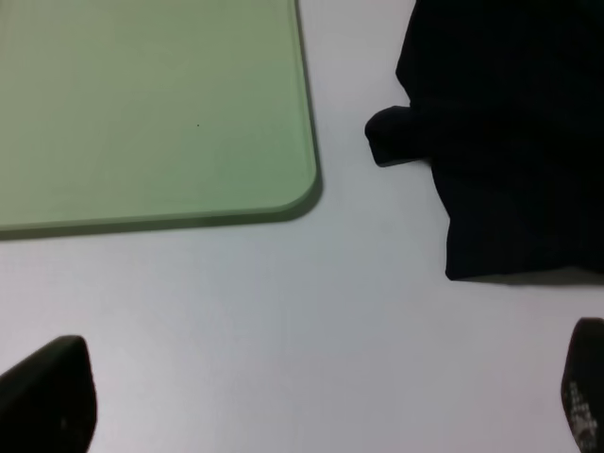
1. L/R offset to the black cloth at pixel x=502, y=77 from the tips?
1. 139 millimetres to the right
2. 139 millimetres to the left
1
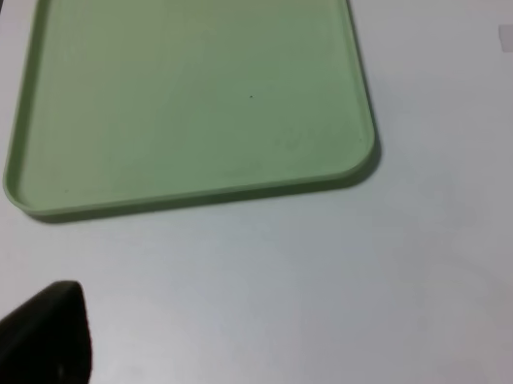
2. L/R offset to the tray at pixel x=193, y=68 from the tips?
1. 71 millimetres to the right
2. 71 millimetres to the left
2
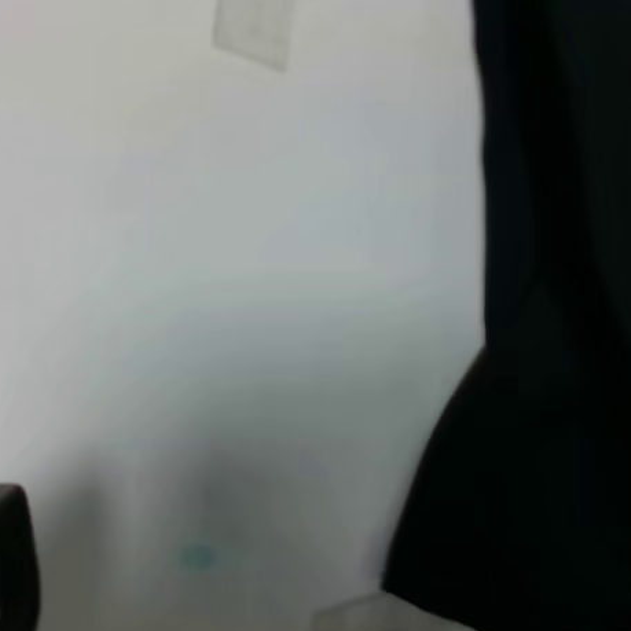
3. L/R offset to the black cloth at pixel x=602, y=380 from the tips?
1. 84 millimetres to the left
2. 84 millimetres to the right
2
